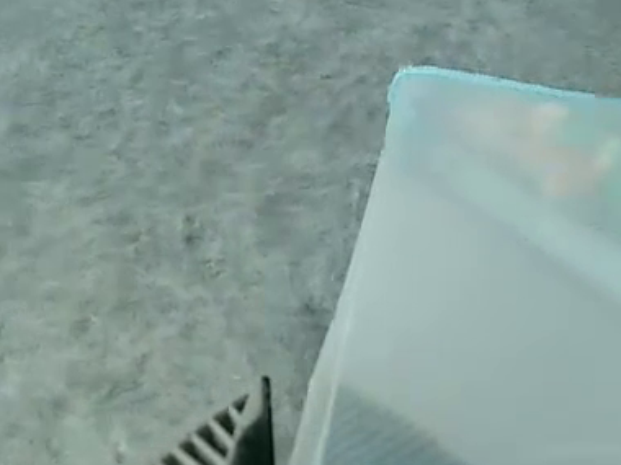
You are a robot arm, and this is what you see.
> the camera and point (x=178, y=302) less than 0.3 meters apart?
yes
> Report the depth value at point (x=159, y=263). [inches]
9.7
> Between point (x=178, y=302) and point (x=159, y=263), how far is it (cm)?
1.7
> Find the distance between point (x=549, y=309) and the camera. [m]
0.194
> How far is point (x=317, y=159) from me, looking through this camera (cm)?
25.8
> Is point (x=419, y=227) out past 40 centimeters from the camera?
no
